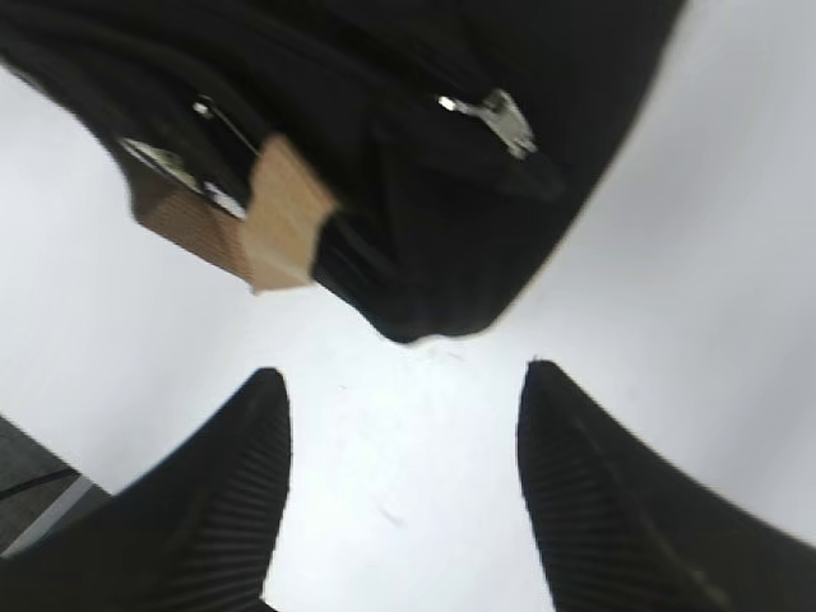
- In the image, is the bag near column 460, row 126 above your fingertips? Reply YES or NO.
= YES
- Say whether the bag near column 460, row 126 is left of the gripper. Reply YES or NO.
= NO
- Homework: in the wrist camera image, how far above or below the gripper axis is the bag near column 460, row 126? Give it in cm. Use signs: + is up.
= 1.7
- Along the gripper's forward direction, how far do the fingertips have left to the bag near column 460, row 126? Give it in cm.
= 20.4
